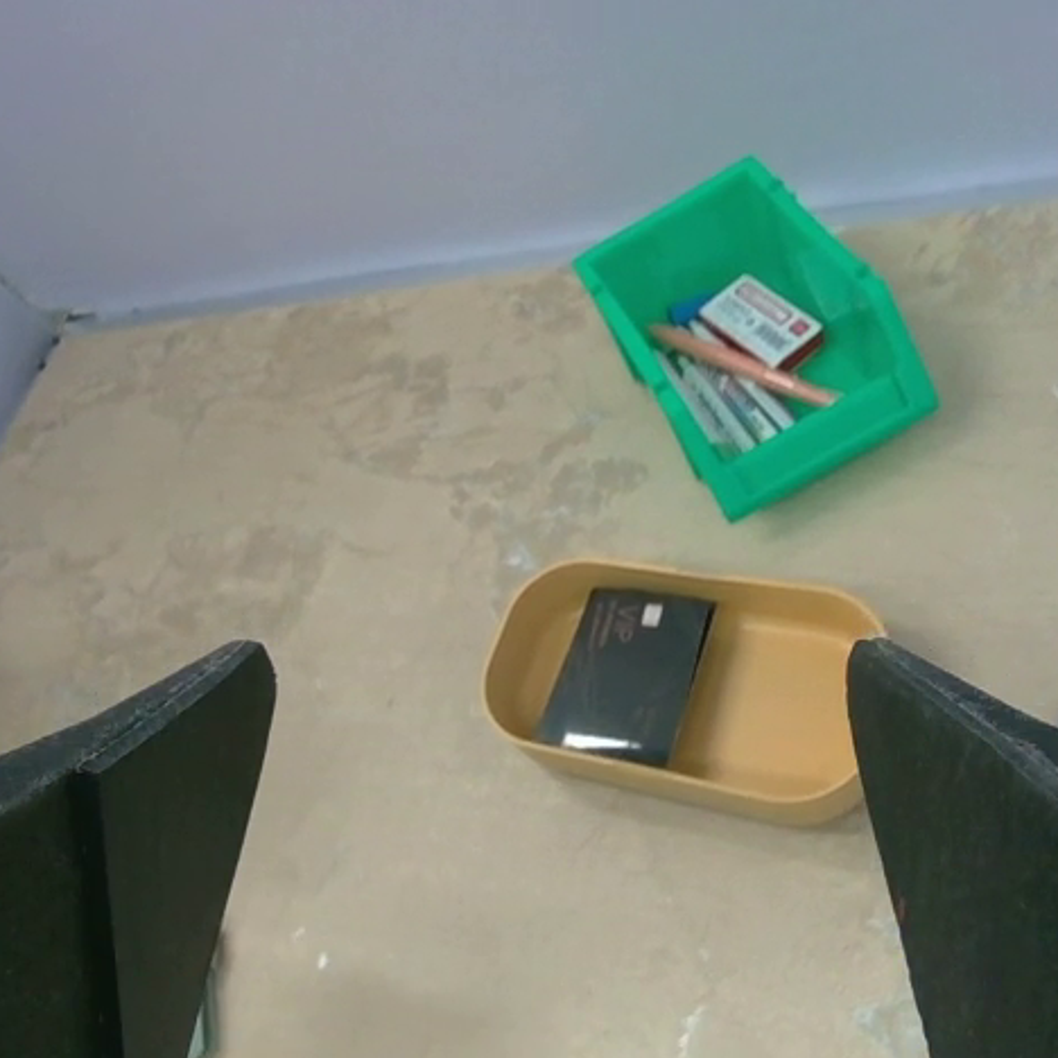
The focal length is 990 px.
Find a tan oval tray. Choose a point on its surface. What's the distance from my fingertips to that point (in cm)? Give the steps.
Where the fingertips would meet: pixel (557, 659), depth: about 15.0 cm
Tan oval tray: pixel (765, 756), depth: about 45.0 cm
Ahead = object depth - fingertip depth = 45.0 - 15.0 = 30.0 cm
Right of the fingertips: about 9.2 cm
Down from the fingertips: about 7.5 cm
Total distance = sqrt(ahead^2 + right^2 + down^2) = sqrt(30.0^2 + 9.2^2 + 7.5^2) = 32.3 cm
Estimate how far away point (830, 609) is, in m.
0.449
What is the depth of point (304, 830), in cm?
52.5
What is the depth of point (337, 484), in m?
0.655
